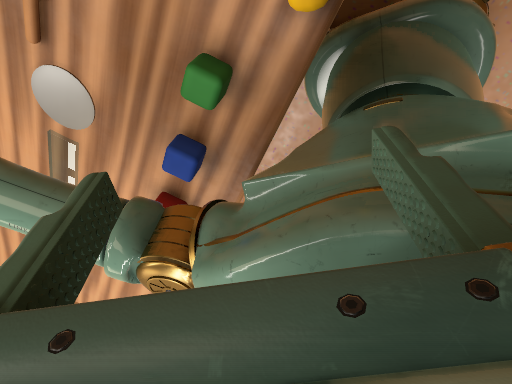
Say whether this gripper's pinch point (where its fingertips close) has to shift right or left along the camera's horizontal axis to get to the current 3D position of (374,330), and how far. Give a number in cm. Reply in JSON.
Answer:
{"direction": "right", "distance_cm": 2.5}

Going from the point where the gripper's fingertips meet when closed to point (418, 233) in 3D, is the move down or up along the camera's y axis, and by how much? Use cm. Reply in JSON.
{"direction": "down", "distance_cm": 2.2}

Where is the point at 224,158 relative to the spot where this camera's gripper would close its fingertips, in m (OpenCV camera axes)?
(-0.043, -0.044, 0.411)

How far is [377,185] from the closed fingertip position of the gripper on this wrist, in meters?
0.178

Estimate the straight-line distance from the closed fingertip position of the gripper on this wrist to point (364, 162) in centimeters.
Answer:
20.7

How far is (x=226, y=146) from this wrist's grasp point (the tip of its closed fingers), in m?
0.402

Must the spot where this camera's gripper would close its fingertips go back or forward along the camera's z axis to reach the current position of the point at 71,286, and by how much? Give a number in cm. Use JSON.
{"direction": "back", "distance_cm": 3.7}

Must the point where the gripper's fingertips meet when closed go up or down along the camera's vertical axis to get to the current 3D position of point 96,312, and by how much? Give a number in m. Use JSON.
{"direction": "down", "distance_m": 0.032}

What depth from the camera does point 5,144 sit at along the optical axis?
2.248 ft

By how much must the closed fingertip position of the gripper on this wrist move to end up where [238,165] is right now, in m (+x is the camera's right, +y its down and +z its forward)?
(-0.021, -0.033, 0.412)

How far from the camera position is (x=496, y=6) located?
980mm

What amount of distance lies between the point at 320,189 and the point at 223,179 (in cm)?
28.0

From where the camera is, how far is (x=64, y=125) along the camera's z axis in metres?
0.607

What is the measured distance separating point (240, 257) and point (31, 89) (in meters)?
0.499

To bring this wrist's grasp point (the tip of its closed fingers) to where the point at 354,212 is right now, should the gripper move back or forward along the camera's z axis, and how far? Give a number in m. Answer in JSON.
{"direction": "forward", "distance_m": 0.113}

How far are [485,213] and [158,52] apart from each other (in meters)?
0.474

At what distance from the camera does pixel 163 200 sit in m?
0.627

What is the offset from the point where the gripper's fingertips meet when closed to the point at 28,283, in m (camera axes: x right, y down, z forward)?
(-0.056, 0.034, -0.055)

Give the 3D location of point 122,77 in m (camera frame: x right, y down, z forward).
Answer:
(-0.195, -0.167, 0.519)

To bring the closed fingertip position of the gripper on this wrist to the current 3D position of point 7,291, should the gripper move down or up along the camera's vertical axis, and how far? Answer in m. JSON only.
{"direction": "down", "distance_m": 0.036}
